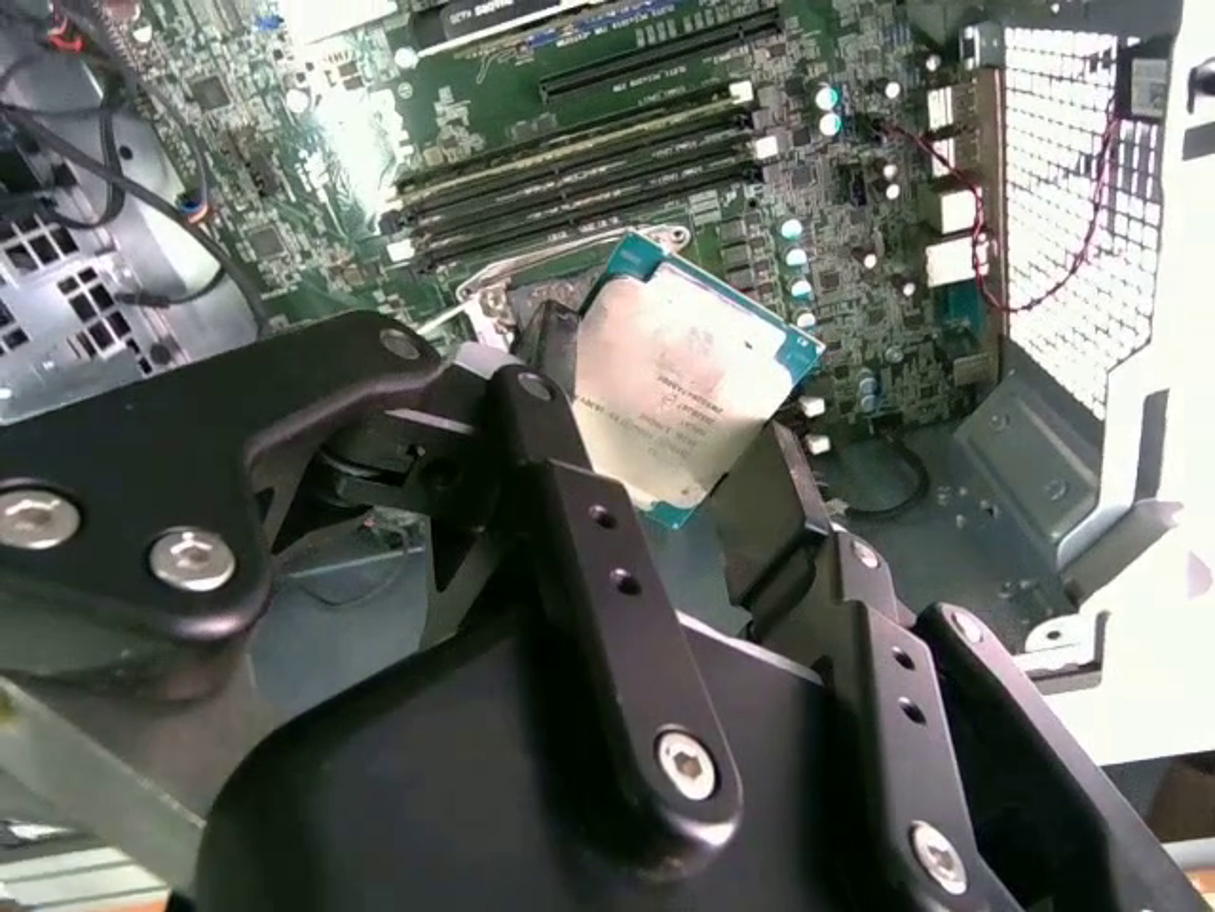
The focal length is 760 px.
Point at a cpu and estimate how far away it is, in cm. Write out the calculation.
Location: (688, 394)
Opposite edges: (571, 320), (753, 440)
Apparent span = √((753 - 571)² + (440 - 320)²) = 218 px
Physical span ≈ 4.6 cm
Distance = focal length · physical span / apparent span = 760 · 4.6 / 218 = 16.0 cm
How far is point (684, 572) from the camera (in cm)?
32.5
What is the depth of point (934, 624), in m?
0.115
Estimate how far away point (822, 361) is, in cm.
34.2
